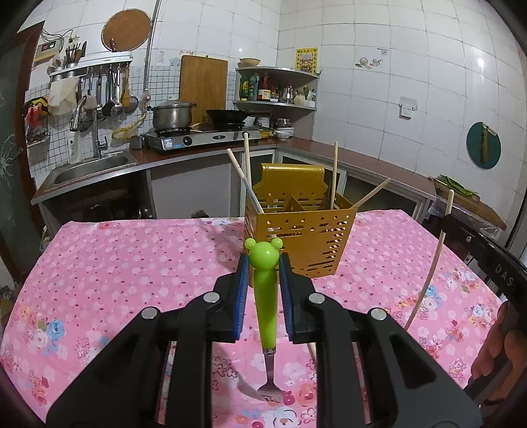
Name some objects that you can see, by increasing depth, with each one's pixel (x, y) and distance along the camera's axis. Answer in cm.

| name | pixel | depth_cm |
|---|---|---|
| gold utensil basket | [293, 199] | 32.1 |
| metal ladle | [117, 109] | 89.6 |
| gas stove | [171, 141] | 92.4 |
| silver cooking pot | [171, 114] | 96.3 |
| black wok | [219, 118] | 125.4 |
| rectangular wooden cutting board | [203, 80] | 132.6 |
| metal kettle | [288, 94] | 153.2 |

